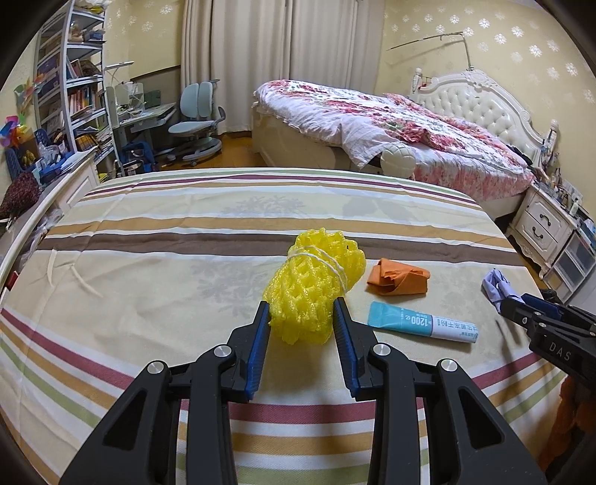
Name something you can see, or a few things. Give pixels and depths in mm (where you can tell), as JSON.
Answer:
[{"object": "flowered bed", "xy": [391, 123], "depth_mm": 603}, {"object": "striped bedspread", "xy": [149, 231], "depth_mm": 215}, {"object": "nightstand", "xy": [544, 219]}, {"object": "yellow foam net", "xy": [313, 287]}, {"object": "orange crumpled paper", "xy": [396, 278], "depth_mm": 163}]

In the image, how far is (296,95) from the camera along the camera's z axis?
110.8 centimetres

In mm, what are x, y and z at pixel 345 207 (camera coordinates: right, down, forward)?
(52, -51, 263)

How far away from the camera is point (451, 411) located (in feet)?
0.139

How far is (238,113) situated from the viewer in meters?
2.245

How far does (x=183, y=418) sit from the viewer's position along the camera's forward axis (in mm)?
93

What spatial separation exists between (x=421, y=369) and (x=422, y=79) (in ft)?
10.606

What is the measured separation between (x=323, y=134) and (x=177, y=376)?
2.404ft

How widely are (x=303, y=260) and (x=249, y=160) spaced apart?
2047mm

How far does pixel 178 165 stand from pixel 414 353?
7.408ft

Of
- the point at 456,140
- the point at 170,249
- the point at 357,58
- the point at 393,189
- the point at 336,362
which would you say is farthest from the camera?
the point at 357,58

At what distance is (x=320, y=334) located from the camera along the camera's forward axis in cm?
10.7

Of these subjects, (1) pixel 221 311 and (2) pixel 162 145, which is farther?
(2) pixel 162 145

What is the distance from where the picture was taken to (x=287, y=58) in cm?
191.2

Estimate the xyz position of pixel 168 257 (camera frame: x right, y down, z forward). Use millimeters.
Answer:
(-125, 6, 189)

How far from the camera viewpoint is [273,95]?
1259 millimetres

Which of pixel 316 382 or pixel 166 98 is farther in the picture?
pixel 166 98

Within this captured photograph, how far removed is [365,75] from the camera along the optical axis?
2.322 m
